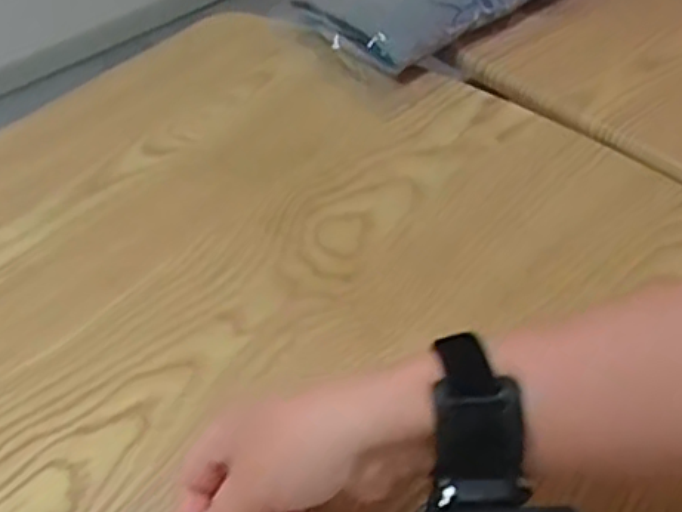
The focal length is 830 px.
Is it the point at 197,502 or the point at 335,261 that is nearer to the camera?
the point at 197,502

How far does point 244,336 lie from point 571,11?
19.06 inches

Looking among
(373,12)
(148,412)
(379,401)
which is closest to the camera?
(379,401)

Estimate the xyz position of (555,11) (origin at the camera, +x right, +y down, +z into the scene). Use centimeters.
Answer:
(20.2, -23.0, 77.2)

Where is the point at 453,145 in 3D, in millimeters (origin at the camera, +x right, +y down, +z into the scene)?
(85, -83, 622)

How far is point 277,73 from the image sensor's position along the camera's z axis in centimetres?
71.0

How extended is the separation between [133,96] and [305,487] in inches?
20.38

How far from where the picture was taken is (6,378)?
0.501m

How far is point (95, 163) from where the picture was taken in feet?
2.098

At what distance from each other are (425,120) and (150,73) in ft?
1.004

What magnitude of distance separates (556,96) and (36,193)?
40.1 centimetres

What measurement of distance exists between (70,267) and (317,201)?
17.2 centimetres

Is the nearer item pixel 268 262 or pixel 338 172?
pixel 268 262

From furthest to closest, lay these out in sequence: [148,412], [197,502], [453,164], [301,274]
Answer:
[453,164] → [301,274] → [148,412] → [197,502]

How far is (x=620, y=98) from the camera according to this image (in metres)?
0.644

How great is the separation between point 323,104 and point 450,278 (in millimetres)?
219

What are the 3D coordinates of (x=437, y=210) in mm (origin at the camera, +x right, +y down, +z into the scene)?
(66, -31, 567)

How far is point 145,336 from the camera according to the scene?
0.507 metres

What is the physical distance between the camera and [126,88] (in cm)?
78.1

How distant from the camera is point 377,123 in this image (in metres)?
0.653

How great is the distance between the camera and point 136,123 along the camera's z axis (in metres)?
0.711

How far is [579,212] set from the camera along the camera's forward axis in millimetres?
550

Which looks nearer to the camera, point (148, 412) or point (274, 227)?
point (148, 412)
